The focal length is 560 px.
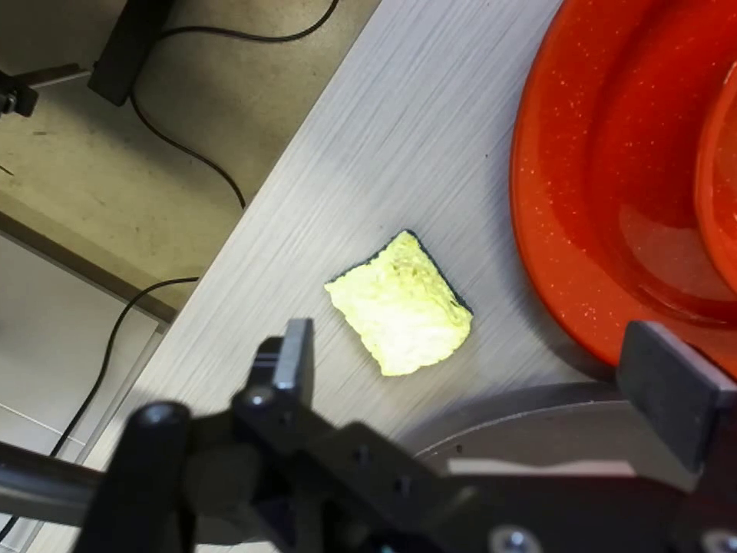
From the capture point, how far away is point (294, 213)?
277mm

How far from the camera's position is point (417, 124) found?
259 millimetres

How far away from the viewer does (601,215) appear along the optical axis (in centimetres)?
27.1

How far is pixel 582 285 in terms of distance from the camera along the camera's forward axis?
10.85 inches

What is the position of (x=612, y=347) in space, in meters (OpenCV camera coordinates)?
(0.121, 0.035, 0.283)

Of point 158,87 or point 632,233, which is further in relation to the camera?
point 158,87

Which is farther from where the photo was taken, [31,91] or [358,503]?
[31,91]

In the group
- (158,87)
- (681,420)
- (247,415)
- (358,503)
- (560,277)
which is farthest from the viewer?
(158,87)

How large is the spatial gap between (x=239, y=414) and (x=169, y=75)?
1162 mm

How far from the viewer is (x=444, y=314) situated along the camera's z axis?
280mm

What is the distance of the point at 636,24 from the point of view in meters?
0.227

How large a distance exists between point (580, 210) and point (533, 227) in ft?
0.080

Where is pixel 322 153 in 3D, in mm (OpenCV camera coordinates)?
(-22, -58, 264)

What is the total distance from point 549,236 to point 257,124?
100.3 centimetres

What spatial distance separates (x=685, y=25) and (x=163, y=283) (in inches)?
49.35

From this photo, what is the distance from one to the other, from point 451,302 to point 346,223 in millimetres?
65

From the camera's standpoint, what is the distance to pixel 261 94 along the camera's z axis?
1143 mm

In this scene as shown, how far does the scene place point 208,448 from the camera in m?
0.109

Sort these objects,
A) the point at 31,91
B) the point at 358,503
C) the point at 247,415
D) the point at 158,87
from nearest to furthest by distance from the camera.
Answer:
1. the point at 358,503
2. the point at 247,415
3. the point at 31,91
4. the point at 158,87

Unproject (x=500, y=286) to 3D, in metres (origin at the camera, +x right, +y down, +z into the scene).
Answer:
(0.069, 0.005, 0.297)

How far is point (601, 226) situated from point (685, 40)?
0.085m

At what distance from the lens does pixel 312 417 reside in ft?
0.362
